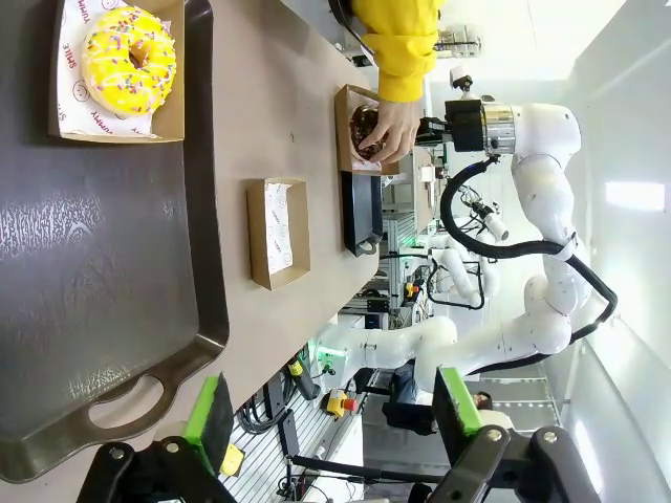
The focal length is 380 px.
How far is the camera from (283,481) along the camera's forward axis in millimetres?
847

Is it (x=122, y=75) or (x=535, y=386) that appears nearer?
(x=122, y=75)

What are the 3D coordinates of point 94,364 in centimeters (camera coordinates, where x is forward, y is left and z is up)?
(25.1, 19.0, -8.5)

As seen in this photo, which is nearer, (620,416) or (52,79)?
(52,79)

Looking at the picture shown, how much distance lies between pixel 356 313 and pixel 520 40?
3539 mm

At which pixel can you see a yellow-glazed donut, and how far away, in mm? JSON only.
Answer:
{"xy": [129, 60], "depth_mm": 230}

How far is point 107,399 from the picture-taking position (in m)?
0.26

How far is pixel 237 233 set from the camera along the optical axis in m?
0.46

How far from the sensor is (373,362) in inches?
41.92

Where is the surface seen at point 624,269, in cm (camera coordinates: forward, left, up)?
(265.6, -253.8, -11.4)

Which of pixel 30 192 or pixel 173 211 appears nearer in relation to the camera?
pixel 30 192

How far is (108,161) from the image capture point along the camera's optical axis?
26.4 centimetres

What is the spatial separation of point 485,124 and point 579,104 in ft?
13.12

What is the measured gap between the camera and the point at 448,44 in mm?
3828

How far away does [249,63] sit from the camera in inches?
18.03

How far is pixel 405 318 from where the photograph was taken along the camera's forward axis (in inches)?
116.53

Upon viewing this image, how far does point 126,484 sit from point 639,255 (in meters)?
3.46

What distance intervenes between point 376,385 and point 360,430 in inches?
98.76
